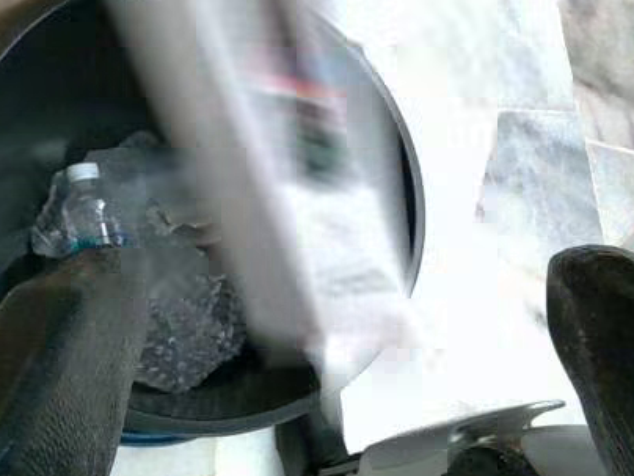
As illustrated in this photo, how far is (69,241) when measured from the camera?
21.01 inches

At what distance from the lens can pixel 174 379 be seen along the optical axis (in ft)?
1.622

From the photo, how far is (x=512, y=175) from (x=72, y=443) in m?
0.817

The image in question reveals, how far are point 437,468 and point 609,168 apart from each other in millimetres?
648

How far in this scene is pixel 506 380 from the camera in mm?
758

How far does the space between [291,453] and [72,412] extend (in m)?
0.581

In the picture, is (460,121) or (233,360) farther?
(460,121)

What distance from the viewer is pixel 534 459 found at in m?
0.330

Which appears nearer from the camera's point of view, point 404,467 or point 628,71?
point 404,467

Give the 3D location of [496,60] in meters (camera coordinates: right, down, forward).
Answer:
(0.242, -0.239, 0.856)

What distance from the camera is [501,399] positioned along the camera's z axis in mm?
750

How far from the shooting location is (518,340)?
77.8 cm

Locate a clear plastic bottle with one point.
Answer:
(87, 203)

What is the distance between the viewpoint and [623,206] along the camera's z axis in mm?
895

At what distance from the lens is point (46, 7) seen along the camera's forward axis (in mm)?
348

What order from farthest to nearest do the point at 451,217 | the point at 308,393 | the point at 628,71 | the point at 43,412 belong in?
the point at 628,71
the point at 451,217
the point at 308,393
the point at 43,412

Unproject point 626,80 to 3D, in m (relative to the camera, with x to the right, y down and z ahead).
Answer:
(0.460, -0.233, 0.944)

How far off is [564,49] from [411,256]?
62.9 centimetres
